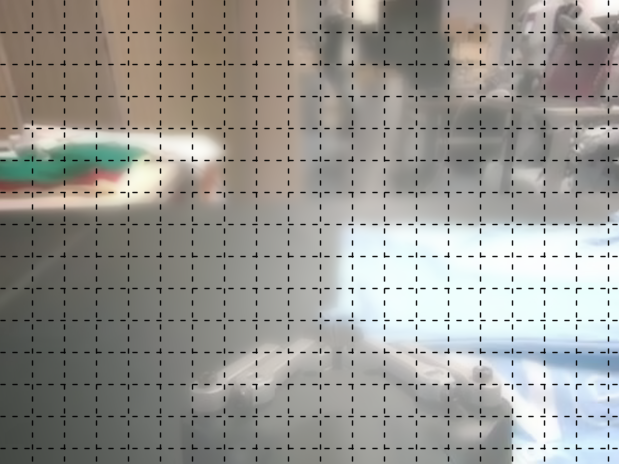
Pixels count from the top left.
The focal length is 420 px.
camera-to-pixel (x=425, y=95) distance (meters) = 2.4
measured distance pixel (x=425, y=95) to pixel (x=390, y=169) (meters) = 0.5
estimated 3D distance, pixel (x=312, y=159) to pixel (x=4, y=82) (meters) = 2.8
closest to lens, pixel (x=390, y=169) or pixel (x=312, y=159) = pixel (x=390, y=169)
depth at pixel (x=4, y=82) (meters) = 1.7
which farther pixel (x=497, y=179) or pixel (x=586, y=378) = pixel (x=497, y=179)
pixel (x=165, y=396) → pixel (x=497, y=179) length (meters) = 3.0
